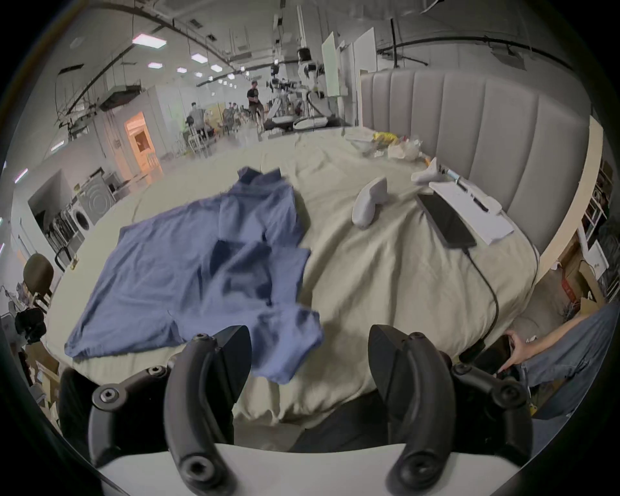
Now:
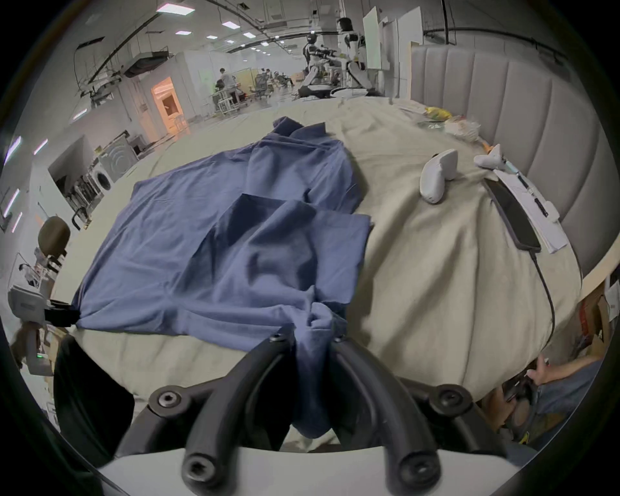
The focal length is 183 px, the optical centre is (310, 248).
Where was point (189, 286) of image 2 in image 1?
[183, 308]
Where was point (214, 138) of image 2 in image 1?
[188, 184]
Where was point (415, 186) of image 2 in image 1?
[348, 216]
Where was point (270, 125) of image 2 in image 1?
[235, 172]
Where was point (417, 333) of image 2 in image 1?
[345, 324]
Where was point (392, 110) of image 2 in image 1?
[342, 143]
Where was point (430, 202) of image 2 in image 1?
[360, 227]
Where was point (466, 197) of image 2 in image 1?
[395, 216]
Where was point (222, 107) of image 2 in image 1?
[192, 143]
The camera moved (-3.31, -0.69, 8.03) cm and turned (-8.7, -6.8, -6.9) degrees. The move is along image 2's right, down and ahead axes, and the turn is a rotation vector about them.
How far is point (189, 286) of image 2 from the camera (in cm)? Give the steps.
Match in image 1: (183, 308)
Lens distortion: too large to triangulate
Depth by eye: about 17.5 cm
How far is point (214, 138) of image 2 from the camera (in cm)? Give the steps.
Match in image 1: (188, 184)
Lens distortion: too large to triangulate
Depth by eye: about 52.7 cm
